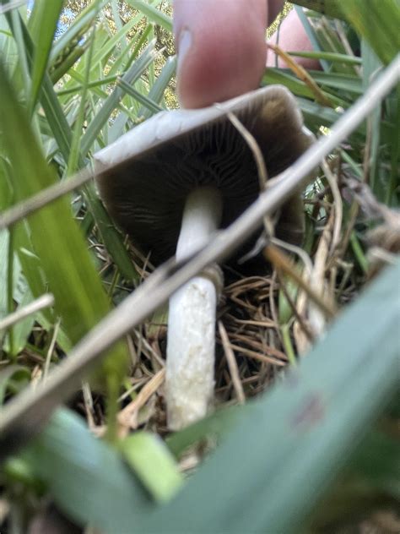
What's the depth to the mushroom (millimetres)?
195 millimetres
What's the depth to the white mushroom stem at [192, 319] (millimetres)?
162 millimetres
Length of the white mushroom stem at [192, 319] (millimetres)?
48 millimetres
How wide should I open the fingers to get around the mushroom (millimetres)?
47 millimetres
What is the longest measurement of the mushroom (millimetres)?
74 millimetres
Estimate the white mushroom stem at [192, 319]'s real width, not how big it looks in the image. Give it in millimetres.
9 millimetres
